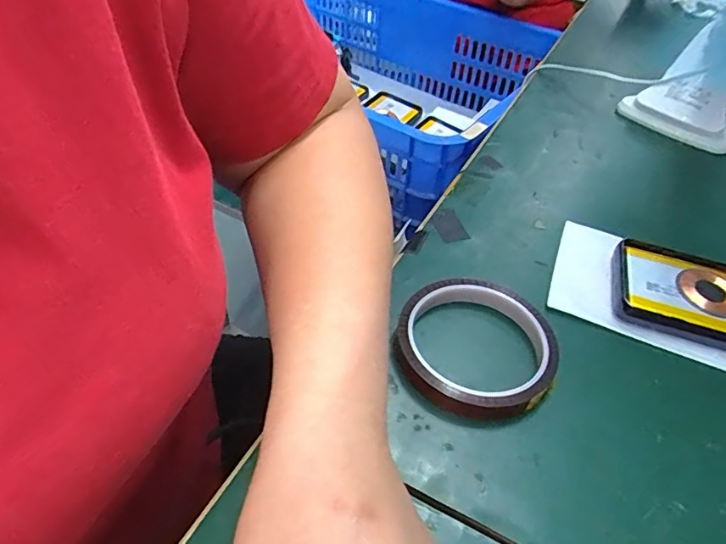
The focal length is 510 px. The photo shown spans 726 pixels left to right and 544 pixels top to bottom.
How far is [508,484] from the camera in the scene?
257mm

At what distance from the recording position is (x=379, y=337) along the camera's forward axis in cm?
24.0

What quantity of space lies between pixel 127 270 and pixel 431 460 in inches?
6.75

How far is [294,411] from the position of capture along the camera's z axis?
199 millimetres

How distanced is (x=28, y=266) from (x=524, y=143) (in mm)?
441

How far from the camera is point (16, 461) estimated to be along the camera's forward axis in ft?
0.531

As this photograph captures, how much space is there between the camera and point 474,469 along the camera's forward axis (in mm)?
258

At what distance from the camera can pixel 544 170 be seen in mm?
453

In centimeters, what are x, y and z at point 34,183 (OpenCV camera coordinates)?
(-9.7, -2.6, 15.1)

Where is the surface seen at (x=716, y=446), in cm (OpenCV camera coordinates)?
(19.1, 9.5, 27.6)

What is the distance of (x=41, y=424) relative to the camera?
166 mm

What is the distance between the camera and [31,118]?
148 mm

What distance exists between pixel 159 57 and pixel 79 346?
10.6cm

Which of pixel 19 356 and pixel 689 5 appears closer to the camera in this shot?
pixel 19 356

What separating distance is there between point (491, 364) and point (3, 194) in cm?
25.5

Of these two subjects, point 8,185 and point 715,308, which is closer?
point 8,185

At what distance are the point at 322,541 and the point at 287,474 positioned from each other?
0.028 metres

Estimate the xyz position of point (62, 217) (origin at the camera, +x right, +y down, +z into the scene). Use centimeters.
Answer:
(-9.2, -1.7, 15.7)

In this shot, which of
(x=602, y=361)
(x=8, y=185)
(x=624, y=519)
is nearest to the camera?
(x=8, y=185)

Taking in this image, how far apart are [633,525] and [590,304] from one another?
0.138m

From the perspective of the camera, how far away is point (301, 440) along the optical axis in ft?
0.618

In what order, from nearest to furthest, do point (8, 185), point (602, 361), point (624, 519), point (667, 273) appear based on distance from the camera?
point (8, 185) < point (624, 519) < point (602, 361) < point (667, 273)

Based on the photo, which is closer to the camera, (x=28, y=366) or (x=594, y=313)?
(x=28, y=366)
